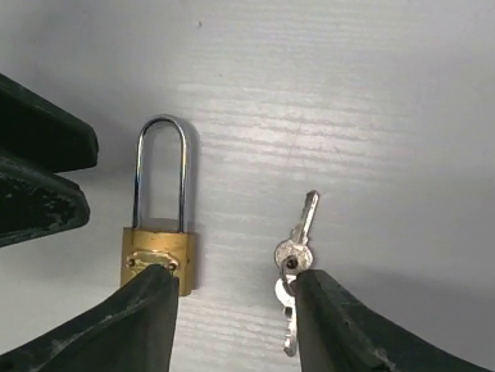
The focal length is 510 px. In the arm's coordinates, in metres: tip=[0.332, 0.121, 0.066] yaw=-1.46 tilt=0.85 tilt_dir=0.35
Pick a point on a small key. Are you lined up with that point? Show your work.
Small key: at (293, 255)
Spot straight below the gripper: (274, 253)
Error right in the image: about 0.008 m
Error up in the image: about -0.001 m
Image right, in the arm's axes = (cos(yaw), sin(yaw)) = (cos(-1.46), sin(-1.46)) = (0.111, -0.994)
Image up, in the arm's axes = (-sin(yaw), cos(yaw)) = (0.994, 0.111)
Move = error right * image right + error up * image up = 0.008 * (0.111, -0.994) + (-0.001) * (0.994, 0.111) = (0.000, -0.008) m
New position = tip + move = (0.332, 0.121) + (0.000, -0.008) = (0.332, 0.113) m
Distance to move = sqrt(0.000^2 + (-0.008)^2) = 0.008 m
Lined up (within 0.02 m)? 0.008 < 0.02, so yes
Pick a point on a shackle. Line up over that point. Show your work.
Shackle: at (157, 121)
Spot straight below the gripper: (274, 253)
Error right in the image: about -0.050 m
Error up in the image: about 0.055 m
Image right, in the arm's axes = (cos(yaw), sin(yaw)) = (cos(-1.46), sin(-1.46)) = (0.111, -0.994)
Image up, in the arm's axes = (-sin(yaw), cos(yaw)) = (0.994, 0.111)
Move = error right * image right + error up * image up = -0.050 * (0.111, -0.994) + 0.055 * (0.994, 0.111) = (0.049, 0.056) m
New position = tip + move = (0.332, 0.121) + (0.049, 0.056) = (0.381, 0.177) m
Distance to move = sqrt(0.049^2 + 0.056^2) = 0.074 m
Lined up to begin with (within 0.02 m)? 0.074 >= 0.02, so no
